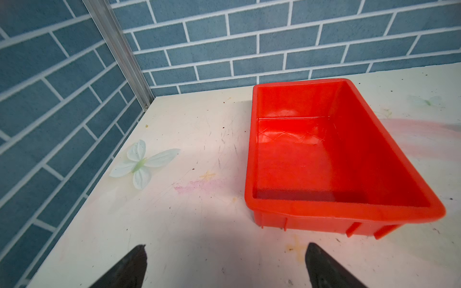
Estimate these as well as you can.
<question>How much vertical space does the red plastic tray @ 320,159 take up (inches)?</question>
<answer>I'd say 2.3 in.</answer>
